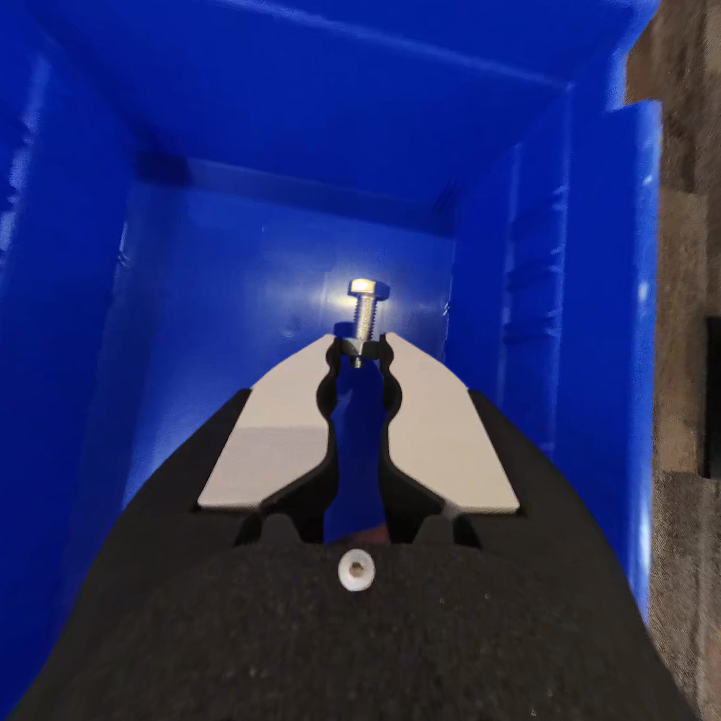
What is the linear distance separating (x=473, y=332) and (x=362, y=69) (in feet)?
0.395

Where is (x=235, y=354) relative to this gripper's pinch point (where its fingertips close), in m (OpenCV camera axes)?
(-0.068, 0.006, 0.021)

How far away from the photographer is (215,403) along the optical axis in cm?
16.2

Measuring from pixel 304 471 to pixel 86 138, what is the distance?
0.578ft

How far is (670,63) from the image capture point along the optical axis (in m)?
1.140

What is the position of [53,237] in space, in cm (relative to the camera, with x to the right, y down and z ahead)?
(-12.7, -5.1, 12.4)

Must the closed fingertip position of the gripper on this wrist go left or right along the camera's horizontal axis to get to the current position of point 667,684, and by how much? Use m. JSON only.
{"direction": "right", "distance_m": 0.042}

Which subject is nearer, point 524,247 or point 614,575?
point 614,575

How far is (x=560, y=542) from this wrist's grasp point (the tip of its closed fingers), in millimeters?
104

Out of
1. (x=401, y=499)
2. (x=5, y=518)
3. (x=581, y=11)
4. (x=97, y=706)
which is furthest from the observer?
(x=5, y=518)

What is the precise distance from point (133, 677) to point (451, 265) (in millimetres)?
196

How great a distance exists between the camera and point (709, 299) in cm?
109.1

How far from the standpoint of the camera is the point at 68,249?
132mm

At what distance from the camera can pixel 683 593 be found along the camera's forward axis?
99.4 centimetres

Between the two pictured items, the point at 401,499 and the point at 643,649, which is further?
the point at 401,499

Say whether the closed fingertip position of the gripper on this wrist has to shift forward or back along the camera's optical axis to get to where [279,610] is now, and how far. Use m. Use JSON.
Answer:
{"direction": "back", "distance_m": 0.099}

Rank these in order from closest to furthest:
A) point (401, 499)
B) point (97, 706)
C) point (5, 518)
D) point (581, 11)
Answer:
point (97, 706), point (401, 499), point (581, 11), point (5, 518)

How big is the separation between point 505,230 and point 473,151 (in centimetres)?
4.3

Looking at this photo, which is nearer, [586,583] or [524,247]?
[586,583]

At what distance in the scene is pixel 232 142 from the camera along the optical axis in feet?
0.512

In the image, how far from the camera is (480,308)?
154mm

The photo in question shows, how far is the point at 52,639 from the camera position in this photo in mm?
144

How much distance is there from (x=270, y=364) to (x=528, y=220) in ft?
0.464

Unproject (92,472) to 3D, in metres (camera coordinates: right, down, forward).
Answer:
(-0.133, 0.056, 0.150)

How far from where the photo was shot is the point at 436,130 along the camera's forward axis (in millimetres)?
138

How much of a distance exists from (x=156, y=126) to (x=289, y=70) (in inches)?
3.18

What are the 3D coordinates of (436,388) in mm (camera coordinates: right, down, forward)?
(24, 9, 95)
